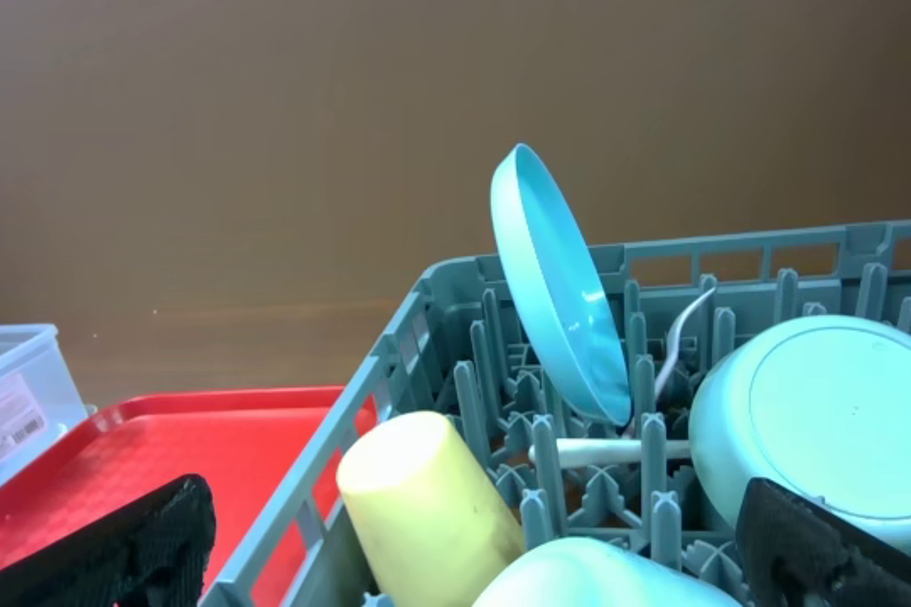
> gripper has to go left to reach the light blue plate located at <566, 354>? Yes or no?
No
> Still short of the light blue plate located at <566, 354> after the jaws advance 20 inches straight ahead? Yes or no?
No
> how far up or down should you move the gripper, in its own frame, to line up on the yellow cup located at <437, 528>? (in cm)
The TCP, moving up or down in the end effector's frame to center on the yellow cup located at <437, 528>, needs to go 10.6 centimeters down.
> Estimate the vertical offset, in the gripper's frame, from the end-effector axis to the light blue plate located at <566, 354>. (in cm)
In the gripper's own frame, the vertical correction needed to align with the light blue plate located at <566, 354> is 6.7 centimeters down.
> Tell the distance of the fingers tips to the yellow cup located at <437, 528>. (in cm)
Roughly 14.2 centimeters.
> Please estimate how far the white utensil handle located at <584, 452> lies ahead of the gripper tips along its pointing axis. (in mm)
Something like 178 millimeters.
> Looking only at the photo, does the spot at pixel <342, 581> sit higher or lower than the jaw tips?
In the photo, the spot at pixel <342, 581> appears lower than the jaw tips.
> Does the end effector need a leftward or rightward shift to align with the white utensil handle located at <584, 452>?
Right!
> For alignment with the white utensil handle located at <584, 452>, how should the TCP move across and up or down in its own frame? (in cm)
Shift 6.1 centimeters to the right and 13.8 centimeters down.
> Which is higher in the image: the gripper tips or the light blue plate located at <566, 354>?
The light blue plate located at <566, 354> is higher in the image.
